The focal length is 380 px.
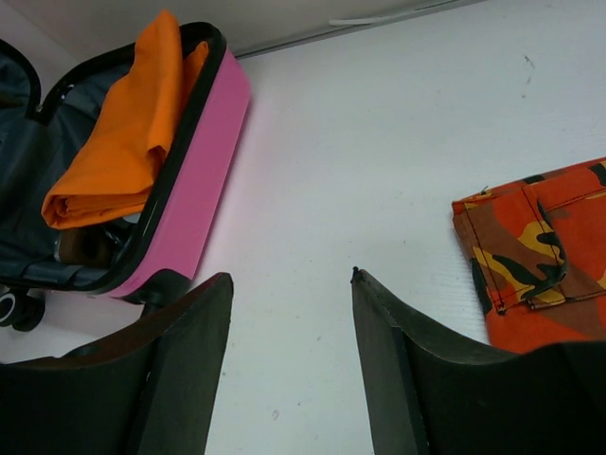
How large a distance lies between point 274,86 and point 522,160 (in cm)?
38.4

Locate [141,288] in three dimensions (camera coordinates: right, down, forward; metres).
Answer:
(-0.183, 0.065, 0.417)

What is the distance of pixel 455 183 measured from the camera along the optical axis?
382 mm

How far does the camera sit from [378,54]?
52.3 cm

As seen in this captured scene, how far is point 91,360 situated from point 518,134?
42.0 cm

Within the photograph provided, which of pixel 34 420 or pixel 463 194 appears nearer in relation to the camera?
pixel 34 420

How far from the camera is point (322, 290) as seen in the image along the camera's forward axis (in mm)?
396

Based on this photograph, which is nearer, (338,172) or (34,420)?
(34,420)

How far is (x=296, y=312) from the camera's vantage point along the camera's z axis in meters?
0.397

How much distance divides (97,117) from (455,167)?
647 mm

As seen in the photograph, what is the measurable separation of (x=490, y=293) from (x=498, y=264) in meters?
0.024

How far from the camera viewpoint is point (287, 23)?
0.641 m

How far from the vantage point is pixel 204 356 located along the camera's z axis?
4.20 inches

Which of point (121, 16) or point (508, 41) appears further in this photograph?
point (121, 16)

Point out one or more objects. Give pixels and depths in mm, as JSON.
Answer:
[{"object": "camo garment", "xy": [540, 246], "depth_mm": 284}, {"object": "luggage", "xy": [194, 181], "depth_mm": 457}]

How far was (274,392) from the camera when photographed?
368mm

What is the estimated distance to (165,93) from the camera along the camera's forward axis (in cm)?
46.7

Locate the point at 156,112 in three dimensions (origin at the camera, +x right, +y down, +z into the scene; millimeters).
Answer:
(-179, -142, 449)
